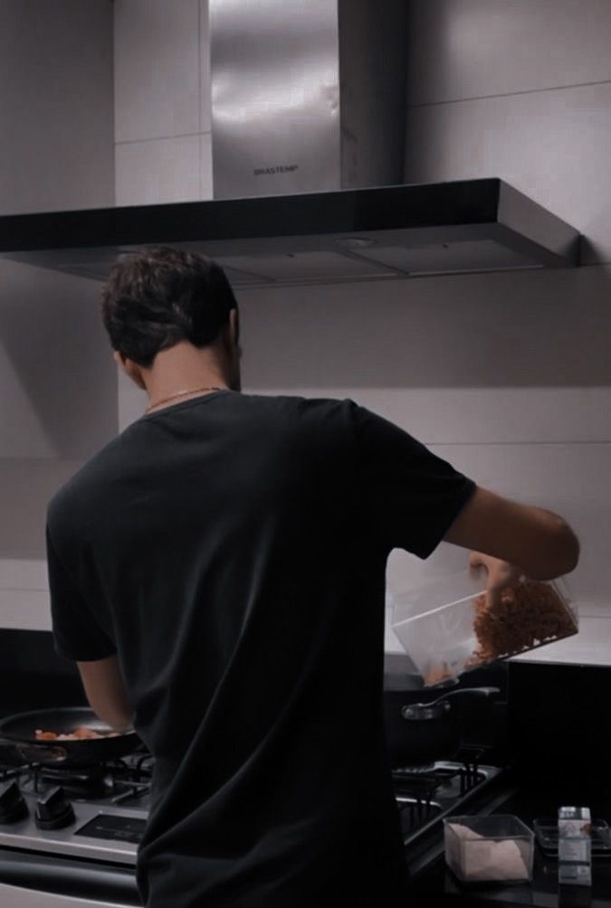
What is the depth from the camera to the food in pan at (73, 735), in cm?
194.0
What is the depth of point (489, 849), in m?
1.46
